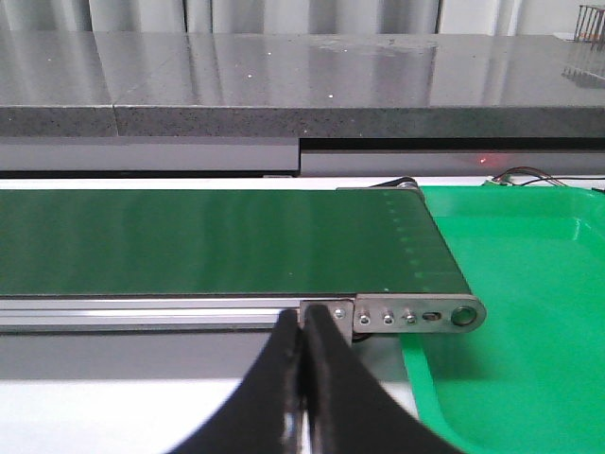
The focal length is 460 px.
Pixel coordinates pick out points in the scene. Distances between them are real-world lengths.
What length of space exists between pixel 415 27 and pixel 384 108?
0.655m

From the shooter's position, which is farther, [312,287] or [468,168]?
[468,168]

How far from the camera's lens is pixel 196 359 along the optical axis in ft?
1.103

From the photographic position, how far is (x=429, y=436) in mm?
64

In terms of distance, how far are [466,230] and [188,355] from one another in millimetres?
309

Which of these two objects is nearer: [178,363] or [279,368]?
[279,368]

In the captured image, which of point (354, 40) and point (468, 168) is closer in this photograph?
point (468, 168)

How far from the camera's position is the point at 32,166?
598 mm

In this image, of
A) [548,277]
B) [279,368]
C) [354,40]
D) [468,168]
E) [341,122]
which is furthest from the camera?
[354,40]

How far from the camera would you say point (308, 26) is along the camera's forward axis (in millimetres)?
1091

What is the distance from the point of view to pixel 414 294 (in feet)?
0.951

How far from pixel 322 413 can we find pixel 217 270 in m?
0.249

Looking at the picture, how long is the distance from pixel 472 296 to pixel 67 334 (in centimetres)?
28.7

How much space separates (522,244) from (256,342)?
0.947 ft

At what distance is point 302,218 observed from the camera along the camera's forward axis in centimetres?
37.8

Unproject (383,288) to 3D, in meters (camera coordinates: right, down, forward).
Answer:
(0.053, 0.046, 0.296)

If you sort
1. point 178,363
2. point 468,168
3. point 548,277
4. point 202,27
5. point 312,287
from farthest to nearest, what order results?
point 202,27 > point 468,168 > point 548,277 > point 178,363 > point 312,287

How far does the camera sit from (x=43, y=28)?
3.466ft

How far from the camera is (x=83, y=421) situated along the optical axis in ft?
0.951

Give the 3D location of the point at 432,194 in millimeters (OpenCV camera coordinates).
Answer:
(144, -24, 506)

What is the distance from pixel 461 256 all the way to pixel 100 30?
0.964 metres

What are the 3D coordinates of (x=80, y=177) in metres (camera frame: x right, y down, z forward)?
(-0.284, -0.050, 0.607)

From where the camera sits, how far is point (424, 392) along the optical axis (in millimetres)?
282
